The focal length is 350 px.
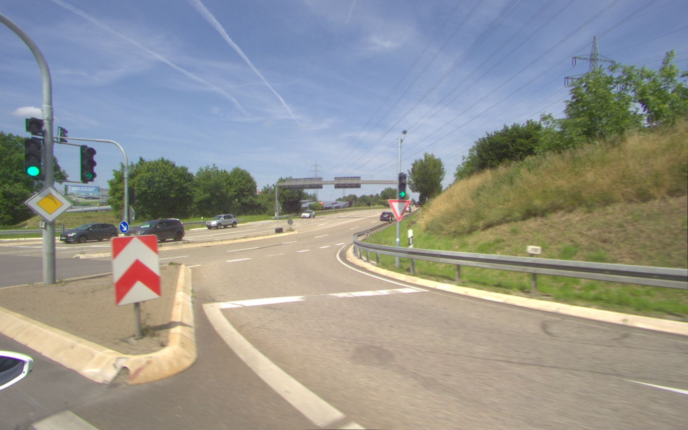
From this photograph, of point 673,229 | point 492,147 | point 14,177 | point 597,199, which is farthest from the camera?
point 14,177

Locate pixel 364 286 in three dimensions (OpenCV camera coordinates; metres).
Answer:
(0.52, 1.65, 9.33)

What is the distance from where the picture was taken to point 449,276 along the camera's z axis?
31.7 feet

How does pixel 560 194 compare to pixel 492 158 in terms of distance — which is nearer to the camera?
pixel 560 194

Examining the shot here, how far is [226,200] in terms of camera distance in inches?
2432

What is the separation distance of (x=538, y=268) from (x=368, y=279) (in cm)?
482

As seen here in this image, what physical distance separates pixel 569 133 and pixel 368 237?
1883 centimetres

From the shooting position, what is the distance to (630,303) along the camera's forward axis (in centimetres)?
644

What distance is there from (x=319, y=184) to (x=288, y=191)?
11.8 metres

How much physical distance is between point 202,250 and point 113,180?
4073 cm

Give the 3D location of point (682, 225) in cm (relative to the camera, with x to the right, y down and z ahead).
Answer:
(807, 8, 840)

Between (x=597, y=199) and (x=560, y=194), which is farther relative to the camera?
(x=560, y=194)

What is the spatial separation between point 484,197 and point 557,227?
297 inches

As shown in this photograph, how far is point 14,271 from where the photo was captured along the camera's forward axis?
1154cm

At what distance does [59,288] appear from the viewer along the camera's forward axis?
7.42 m

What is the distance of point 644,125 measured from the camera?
17536mm

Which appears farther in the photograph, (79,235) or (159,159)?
(159,159)

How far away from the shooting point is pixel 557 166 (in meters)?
15.4

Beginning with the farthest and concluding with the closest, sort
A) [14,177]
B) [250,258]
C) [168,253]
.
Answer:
[14,177]
[168,253]
[250,258]

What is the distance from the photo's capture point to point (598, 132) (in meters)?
16.9

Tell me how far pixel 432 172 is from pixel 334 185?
31.0m

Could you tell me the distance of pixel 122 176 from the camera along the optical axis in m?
52.0

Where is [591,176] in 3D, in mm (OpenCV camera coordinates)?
(8791, -1554, 12519)
